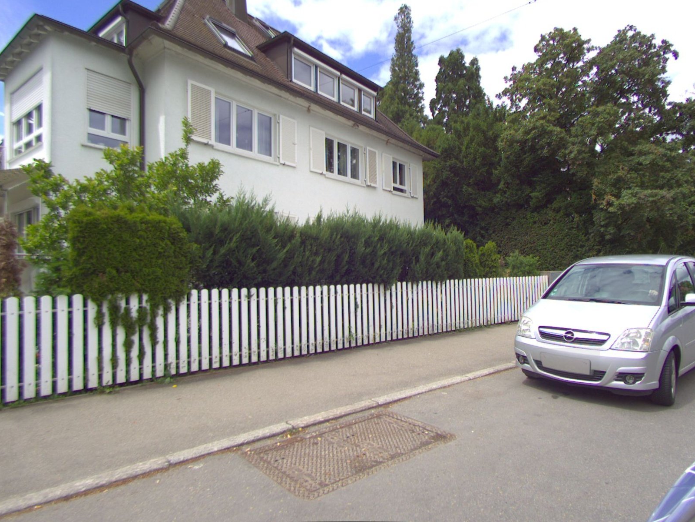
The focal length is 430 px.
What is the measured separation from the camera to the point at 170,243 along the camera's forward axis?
5357mm

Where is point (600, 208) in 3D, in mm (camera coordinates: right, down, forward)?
(9971, -2005, 16836)

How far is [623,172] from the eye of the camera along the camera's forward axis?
1538 cm

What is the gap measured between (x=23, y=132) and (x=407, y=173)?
13.6 metres

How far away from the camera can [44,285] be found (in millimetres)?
4813

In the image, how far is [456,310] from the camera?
8974 millimetres

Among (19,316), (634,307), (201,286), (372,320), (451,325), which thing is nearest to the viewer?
(19,316)

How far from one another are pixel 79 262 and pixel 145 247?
0.69 meters

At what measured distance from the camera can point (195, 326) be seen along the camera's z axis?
5.97 metres

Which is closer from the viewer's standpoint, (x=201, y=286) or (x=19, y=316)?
(x=19, y=316)

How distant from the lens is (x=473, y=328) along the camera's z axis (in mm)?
9055

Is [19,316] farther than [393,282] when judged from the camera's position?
No

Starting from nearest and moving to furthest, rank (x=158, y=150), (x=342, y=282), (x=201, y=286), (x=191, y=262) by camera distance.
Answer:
(x=191, y=262)
(x=201, y=286)
(x=342, y=282)
(x=158, y=150)

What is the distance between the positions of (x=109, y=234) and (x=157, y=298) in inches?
35.2

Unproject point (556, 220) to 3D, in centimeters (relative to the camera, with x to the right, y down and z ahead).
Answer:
(891, -164, 1818)

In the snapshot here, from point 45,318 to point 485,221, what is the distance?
63.3ft

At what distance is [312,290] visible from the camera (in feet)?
22.1

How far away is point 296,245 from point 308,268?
39cm

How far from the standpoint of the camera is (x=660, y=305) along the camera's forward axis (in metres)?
4.70

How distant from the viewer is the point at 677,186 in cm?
1484

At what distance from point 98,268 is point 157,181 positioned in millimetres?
2919

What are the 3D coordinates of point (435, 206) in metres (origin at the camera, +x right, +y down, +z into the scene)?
(4.89, -2.90, 23.85)

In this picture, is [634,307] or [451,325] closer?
[634,307]
